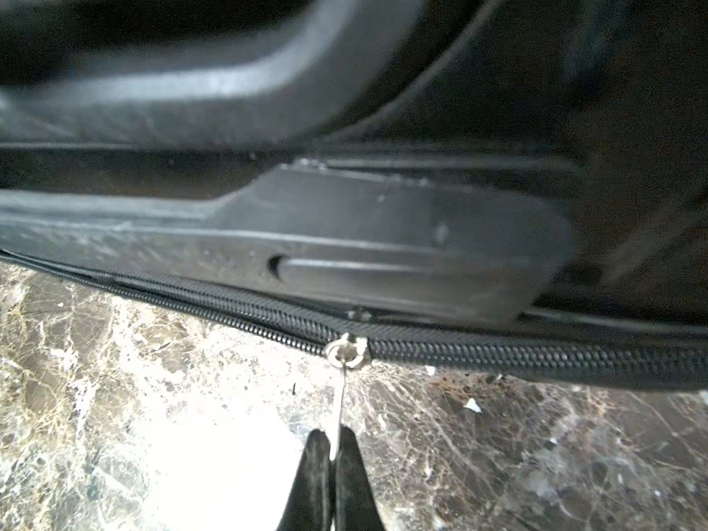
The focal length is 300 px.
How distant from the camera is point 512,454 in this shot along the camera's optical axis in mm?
160

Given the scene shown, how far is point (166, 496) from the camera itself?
0.168 metres

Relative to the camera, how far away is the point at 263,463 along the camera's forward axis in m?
0.169

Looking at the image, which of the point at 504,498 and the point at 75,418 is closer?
the point at 504,498

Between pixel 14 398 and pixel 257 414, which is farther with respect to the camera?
pixel 14 398

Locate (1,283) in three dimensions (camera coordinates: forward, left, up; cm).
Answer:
(25.8, 34.6, -1.6)

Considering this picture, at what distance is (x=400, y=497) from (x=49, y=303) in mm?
318

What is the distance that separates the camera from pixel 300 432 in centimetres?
17.4

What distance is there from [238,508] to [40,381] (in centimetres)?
19.5

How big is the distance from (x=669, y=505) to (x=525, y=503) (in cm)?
5.9

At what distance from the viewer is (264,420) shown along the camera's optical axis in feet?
0.588

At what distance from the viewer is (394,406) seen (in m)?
0.175

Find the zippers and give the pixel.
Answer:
(525, 361)

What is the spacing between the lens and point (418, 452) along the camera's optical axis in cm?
16.4

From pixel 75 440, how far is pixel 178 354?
0.290 feet

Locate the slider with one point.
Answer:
(347, 352)

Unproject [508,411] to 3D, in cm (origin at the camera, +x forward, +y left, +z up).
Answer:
(16.8, -8.2, -7.4)

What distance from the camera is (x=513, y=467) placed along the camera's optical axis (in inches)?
6.21
